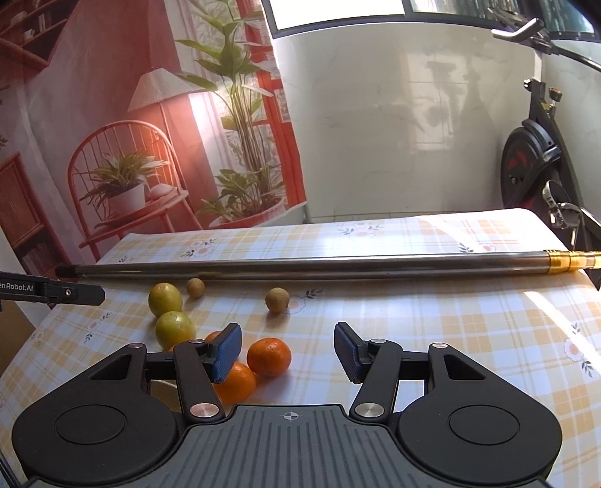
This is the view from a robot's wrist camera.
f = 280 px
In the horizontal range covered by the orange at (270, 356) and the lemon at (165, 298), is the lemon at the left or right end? Left
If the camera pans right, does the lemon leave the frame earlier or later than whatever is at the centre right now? Earlier
